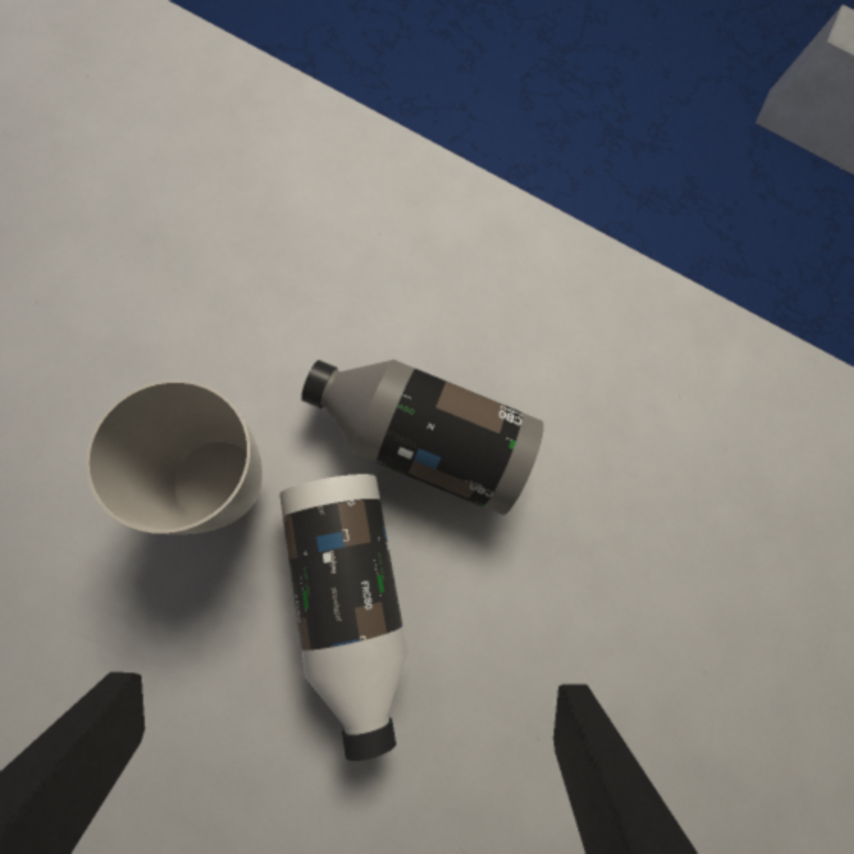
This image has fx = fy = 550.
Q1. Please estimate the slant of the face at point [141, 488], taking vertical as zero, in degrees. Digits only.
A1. 7

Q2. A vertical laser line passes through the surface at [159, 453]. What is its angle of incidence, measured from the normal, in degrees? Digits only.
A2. 81

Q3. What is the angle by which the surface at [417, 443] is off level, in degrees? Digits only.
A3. 34

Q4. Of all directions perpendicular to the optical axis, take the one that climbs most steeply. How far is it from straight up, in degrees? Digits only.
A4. 74

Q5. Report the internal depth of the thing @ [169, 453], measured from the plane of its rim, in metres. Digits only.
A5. 0.09

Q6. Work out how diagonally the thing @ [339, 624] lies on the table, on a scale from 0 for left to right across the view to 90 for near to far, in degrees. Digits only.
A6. 79

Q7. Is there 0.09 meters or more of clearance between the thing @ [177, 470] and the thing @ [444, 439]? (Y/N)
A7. N.

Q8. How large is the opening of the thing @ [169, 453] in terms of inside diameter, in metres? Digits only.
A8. 0.08

